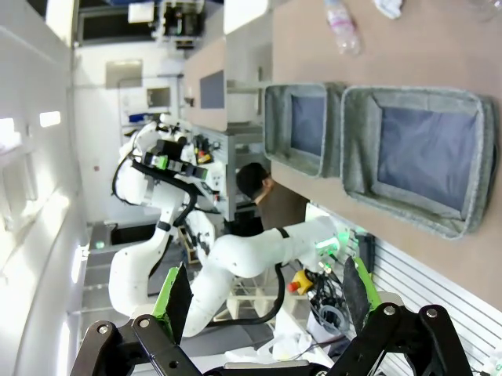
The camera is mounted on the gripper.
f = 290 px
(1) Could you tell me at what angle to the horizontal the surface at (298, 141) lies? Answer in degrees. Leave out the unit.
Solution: 2
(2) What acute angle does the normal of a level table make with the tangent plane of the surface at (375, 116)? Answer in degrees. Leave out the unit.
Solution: 58
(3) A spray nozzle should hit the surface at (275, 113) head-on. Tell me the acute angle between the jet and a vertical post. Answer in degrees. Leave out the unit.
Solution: 90
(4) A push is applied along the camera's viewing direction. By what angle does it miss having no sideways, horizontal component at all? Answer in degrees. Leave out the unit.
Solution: 68
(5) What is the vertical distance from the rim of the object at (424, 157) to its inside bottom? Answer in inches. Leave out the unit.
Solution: 3.1
